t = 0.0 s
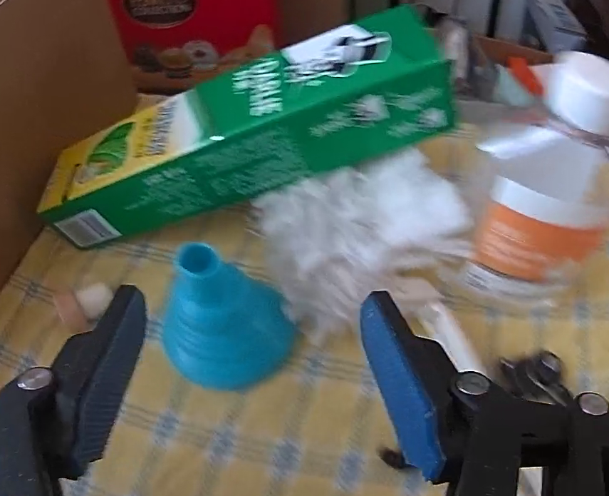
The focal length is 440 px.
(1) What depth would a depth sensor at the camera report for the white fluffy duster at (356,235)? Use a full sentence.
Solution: From the viewpoint of this photo, the white fluffy duster at (356,235) is 19.4 cm away.
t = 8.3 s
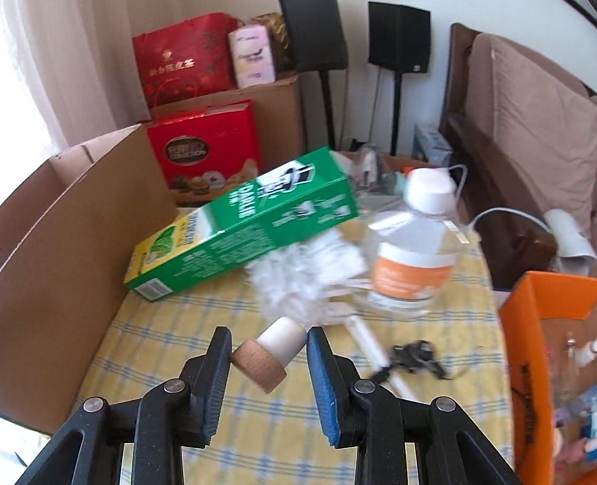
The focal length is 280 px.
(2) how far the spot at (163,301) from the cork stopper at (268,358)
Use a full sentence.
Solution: A string stretched from the spot at (163,301) to the cork stopper at (268,358) would measure 20.9 cm.
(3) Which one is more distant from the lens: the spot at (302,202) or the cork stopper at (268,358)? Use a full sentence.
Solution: Given the spot at (302,202) and the cork stopper at (268,358), the farther one from the lens is the spot at (302,202).
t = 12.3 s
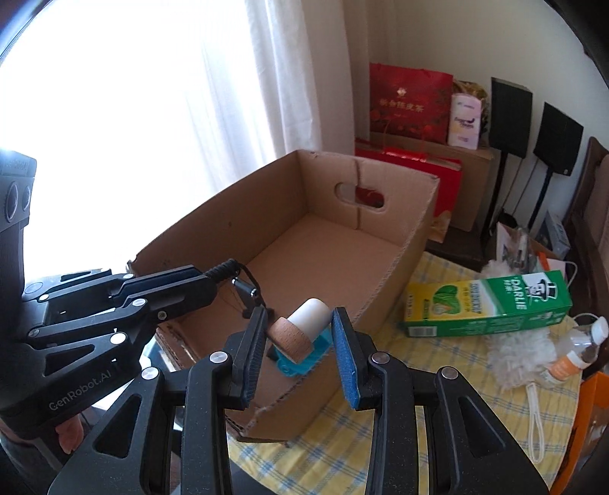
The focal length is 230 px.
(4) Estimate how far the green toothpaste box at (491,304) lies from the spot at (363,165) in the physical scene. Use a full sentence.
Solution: A straight line from the spot at (363,165) to the green toothpaste box at (491,304) would be 26.2 cm long.
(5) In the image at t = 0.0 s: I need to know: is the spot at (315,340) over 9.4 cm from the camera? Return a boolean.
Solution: true
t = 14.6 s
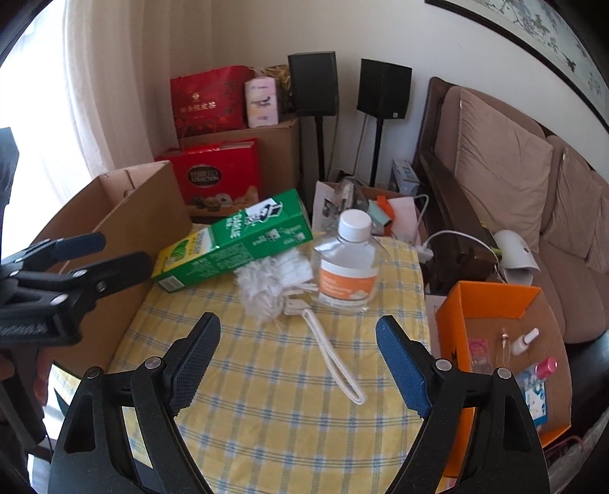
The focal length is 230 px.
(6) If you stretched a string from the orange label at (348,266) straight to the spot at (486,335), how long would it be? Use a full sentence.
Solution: The straight-line distance between the orange label at (348,266) and the spot at (486,335) is 34.3 cm.
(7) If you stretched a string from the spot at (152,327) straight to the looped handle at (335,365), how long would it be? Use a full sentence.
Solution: A straight line from the spot at (152,327) to the looped handle at (335,365) would be 24.9 cm long.
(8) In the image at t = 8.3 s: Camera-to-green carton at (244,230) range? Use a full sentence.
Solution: The distance from the camera to the green carton at (244,230) is 21.7 cm.
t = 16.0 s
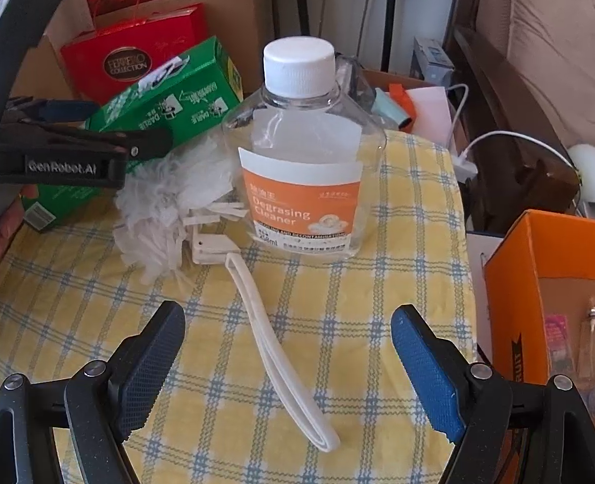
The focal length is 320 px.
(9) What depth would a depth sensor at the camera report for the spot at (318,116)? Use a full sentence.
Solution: Measured from the camera, the spot at (318,116) is 12.1 cm away.
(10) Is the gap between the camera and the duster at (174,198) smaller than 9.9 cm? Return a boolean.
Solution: false
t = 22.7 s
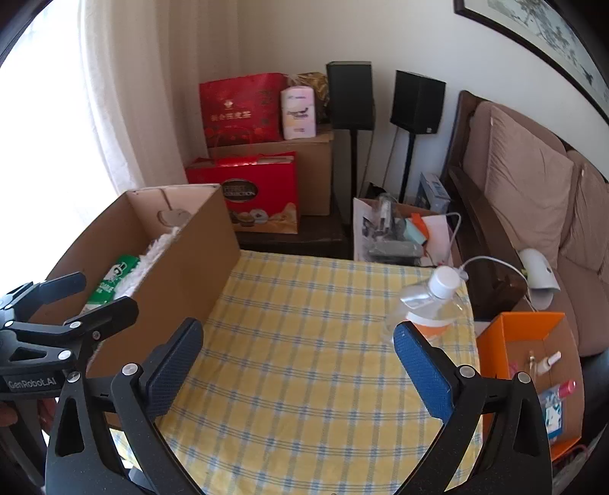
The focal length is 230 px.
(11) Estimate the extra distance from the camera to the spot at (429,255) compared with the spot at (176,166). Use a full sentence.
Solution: The difference in camera distance, the spot at (429,255) minus the spot at (176,166), is 18.6 cm.
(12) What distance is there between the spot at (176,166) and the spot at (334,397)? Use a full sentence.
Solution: Measured point to point, the spot at (176,166) and the spot at (334,397) are 55.5 cm apart.
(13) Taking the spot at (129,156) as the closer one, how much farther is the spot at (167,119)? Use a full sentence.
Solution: Along the viewing axis, the spot at (167,119) lies beyond the spot at (129,156) by 8.3 cm.
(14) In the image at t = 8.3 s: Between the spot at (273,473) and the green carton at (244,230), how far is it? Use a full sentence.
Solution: From the green carton at (244,230) to the spot at (273,473) it is 19.1 cm.
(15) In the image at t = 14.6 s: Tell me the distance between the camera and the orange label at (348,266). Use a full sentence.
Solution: Seen from the camera, the orange label at (348,266) lies at a depth of 22.4 cm.
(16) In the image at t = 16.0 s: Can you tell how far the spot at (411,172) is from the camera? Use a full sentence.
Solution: The z-distance from the camera to the spot at (411,172) is 25.4 cm.
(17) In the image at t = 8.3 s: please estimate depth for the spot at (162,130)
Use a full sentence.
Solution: The spot at (162,130) appears at a camera distance of 54.3 cm.
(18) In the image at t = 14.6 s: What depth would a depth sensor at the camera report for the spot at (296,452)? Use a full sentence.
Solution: The range from the camera to the spot at (296,452) is 16.9 cm.
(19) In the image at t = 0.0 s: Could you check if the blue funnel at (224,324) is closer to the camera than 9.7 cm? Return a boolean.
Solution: false
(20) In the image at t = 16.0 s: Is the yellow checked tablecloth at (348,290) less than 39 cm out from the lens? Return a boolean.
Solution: true
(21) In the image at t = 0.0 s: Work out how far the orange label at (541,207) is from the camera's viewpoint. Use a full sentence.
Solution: The photo places the orange label at (541,207) at a depth of 15.4 cm.
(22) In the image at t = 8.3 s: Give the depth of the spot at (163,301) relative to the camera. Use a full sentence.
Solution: Measured from the camera, the spot at (163,301) is 26.3 cm away.
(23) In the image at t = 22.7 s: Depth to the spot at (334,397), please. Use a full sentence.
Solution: The estimated depth of the spot at (334,397) from the camera is 23.8 cm.
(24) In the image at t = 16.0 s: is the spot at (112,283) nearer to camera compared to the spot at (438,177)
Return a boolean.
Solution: true
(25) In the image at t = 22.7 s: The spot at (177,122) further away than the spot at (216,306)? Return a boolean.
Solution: true
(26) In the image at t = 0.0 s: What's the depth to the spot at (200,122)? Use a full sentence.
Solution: The range from the camera to the spot at (200,122) is 20.4 cm.
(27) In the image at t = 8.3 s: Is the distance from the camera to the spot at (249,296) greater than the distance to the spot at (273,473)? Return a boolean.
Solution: true
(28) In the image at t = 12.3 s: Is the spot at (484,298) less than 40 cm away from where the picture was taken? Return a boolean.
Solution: true
